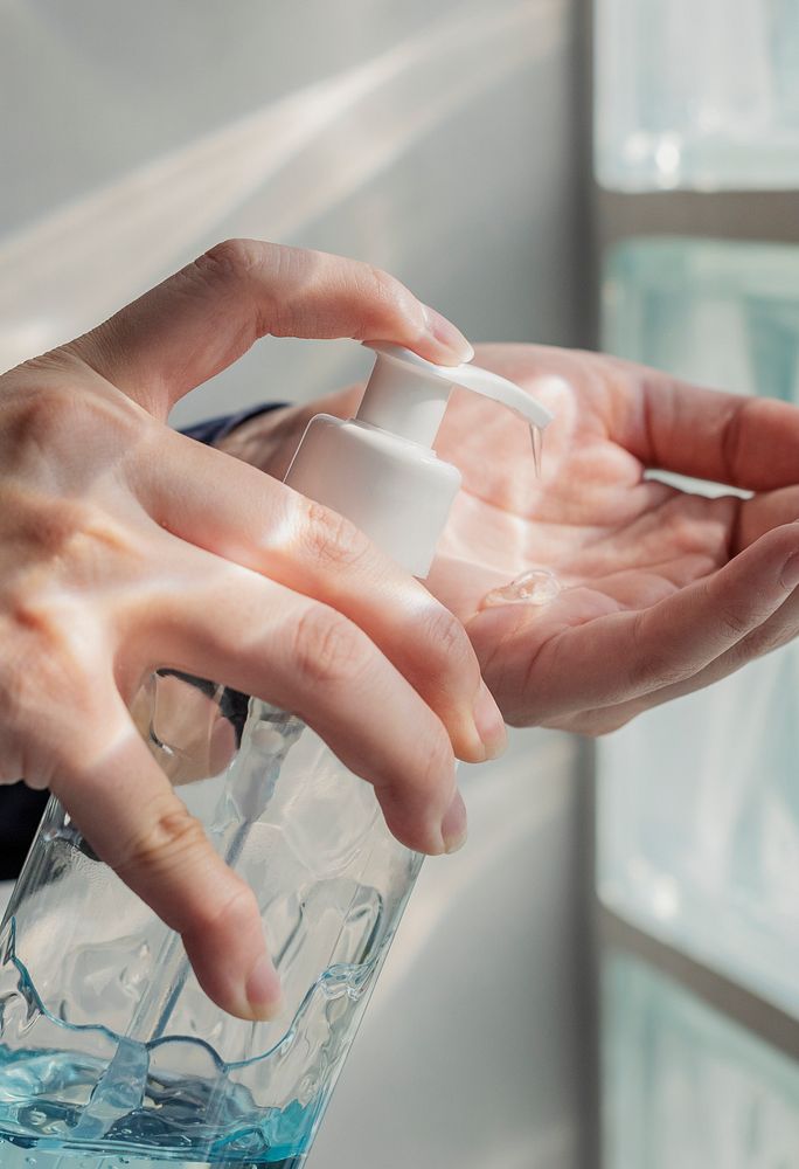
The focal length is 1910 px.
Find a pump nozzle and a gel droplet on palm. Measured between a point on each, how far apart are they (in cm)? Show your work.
Pump nozzle: at (398, 452), depth ≈ 29.2 cm
Gel droplet on palm: at (527, 589), depth ≈ 35.6 cm
Gap in the image plane ≈ 3.2 cm
Depth gap = 35.6 - 29.2 = 6.4 cm
Straight-line distance = √(gap in the image plane² + depth gap²) = √(3.2² + 6.4²) = 7.2 cm
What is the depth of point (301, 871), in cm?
31.6
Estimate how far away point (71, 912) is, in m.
0.32
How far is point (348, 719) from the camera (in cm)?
27.1
